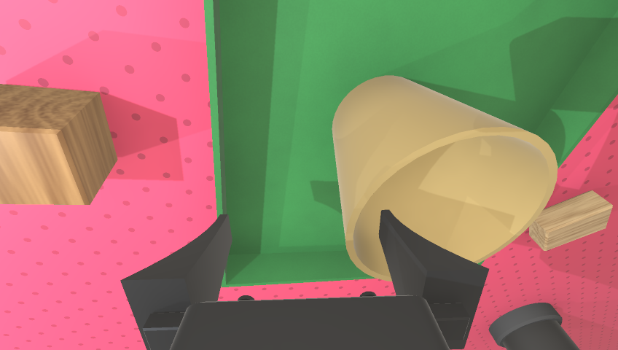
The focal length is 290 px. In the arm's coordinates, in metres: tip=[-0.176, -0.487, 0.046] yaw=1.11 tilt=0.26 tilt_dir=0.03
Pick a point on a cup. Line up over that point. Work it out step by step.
Cup: pixel (442, 184)
Where the gripper would land: (292, 155)
Gap right in the image: about 0.079 m
Gap up in the image: about -0.002 m
Image right, in the arm's axes = (cos(yaw), sin(yaw)) = (cos(1.11), sin(1.11)) = (0.445, 0.896)
Image up, in the arm's axes = (-sin(yaw), cos(yaw)) = (-0.896, 0.445)
Move = gap right * image right + gap up * image up = 0.079 * (0.445, 0.896) + (-0.002) * (-0.896, 0.445) = (0.037, 0.070) m
Goal = tip + move = (-0.176, -0.487) + (0.037, 0.070) = (-0.139, -0.417) m
Length of the move = sqrt(0.037^2 + 0.070^2) = 0.079 m
Already lined up (within 0.02 m)? 0.079 >= 0.02, so no
